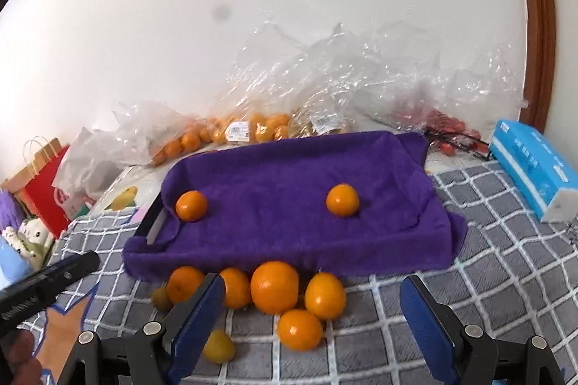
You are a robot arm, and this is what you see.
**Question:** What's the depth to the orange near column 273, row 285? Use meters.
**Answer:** 0.184 m.

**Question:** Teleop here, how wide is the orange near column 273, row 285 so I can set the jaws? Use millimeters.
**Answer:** 37 mm.

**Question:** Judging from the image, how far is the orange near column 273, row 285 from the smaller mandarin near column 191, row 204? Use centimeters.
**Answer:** 16.6 cm.

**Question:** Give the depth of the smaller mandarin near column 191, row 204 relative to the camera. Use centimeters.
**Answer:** 28.3 cm.

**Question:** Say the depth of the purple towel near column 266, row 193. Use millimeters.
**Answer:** 321 mm.

